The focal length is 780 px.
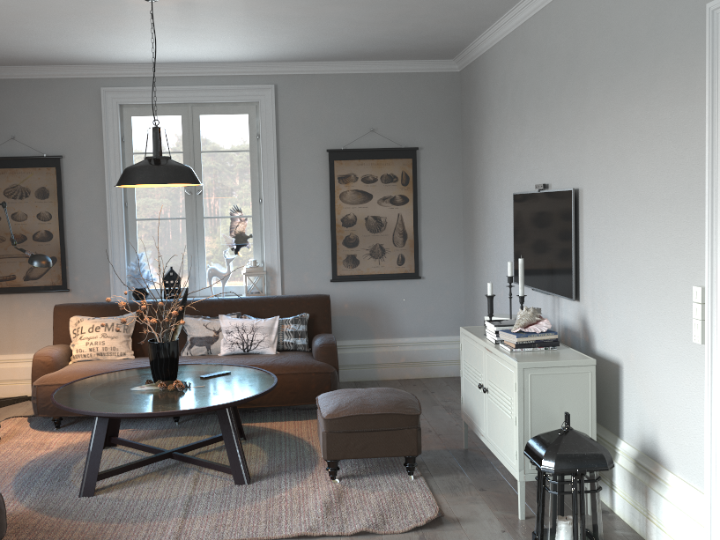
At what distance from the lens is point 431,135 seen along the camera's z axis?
6.76 metres

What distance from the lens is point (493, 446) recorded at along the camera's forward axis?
416cm

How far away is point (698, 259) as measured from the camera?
3054 mm

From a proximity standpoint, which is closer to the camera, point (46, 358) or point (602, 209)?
point (602, 209)

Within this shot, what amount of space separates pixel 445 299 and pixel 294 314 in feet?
4.84

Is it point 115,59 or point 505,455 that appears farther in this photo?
point 115,59

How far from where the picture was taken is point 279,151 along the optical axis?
663 cm

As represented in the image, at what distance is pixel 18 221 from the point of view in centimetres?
641

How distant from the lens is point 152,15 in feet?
14.5

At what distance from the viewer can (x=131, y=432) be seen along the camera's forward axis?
5.31 metres

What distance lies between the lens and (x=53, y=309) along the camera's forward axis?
653 cm

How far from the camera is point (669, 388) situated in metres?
3.32

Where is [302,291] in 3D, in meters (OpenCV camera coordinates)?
(-0.50, 0.18, 6.74)

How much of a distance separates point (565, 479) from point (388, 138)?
4.01m

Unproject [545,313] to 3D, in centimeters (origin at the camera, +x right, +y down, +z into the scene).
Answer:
(113, 26, 482)

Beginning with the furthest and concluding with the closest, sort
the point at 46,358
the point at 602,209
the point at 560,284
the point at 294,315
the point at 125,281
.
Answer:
the point at 125,281 → the point at 294,315 → the point at 46,358 → the point at 560,284 → the point at 602,209

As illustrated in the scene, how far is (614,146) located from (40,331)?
4.92m

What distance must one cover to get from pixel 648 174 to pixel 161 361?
9.19 ft

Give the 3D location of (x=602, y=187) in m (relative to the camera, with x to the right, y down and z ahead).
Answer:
(1.20, -0.41, 3.92)

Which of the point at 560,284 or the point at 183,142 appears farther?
the point at 183,142

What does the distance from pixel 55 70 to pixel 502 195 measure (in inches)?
148

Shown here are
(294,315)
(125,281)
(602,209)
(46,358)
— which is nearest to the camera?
(602,209)

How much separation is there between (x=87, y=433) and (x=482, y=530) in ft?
9.72
